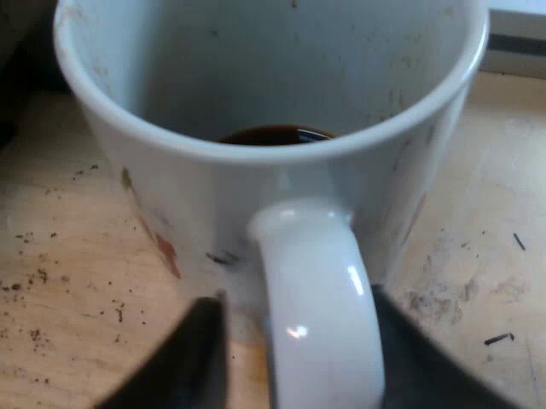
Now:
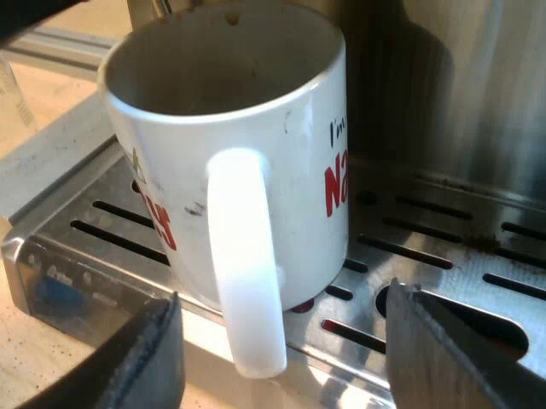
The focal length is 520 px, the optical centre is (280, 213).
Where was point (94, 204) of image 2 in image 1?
out of view
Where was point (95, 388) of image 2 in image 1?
on the gripper
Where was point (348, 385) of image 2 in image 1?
out of view
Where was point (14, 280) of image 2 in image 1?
out of view
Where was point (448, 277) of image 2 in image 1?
out of view
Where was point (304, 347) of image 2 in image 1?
out of view
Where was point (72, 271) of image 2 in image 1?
out of view
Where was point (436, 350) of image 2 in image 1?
on the gripper
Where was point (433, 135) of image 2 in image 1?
out of view
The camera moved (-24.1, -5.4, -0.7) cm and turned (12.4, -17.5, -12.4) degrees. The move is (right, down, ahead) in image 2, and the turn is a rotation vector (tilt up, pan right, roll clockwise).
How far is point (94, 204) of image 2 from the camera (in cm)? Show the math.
Match in image 1: out of view, so can't triangulate
Estimated depth ≈ 27.9 cm
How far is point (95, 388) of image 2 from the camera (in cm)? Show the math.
Match in image 1: it moves with the camera, so can't triangulate
Estimated depth ≈ 8.1 cm
